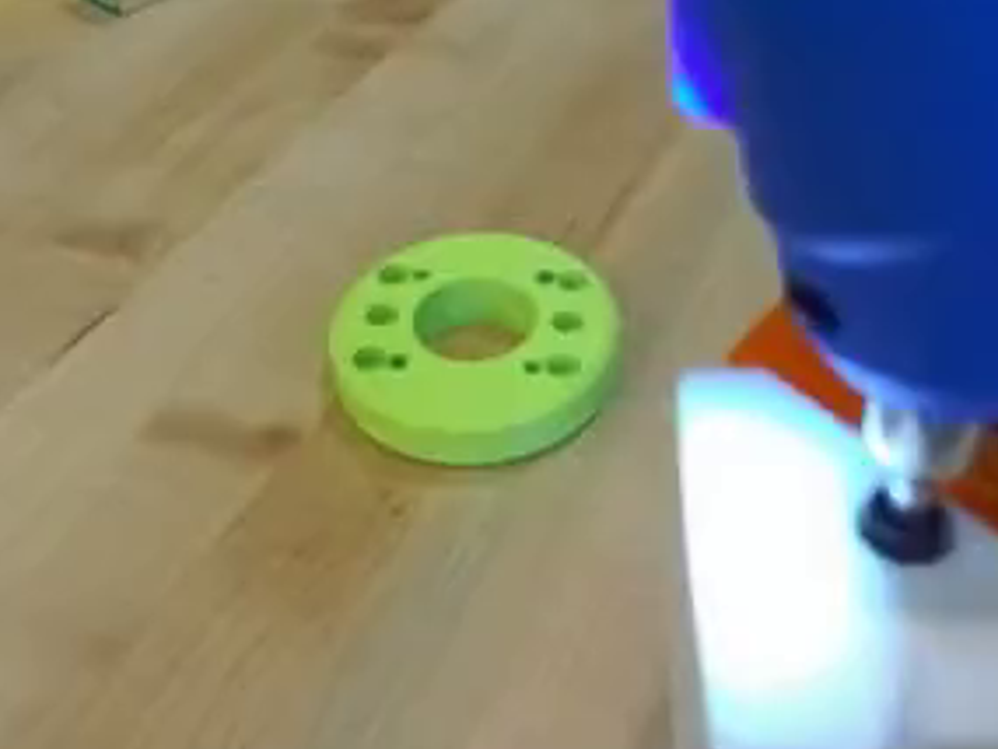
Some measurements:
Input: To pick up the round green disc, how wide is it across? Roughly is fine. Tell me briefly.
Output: roughly 9 centimetres
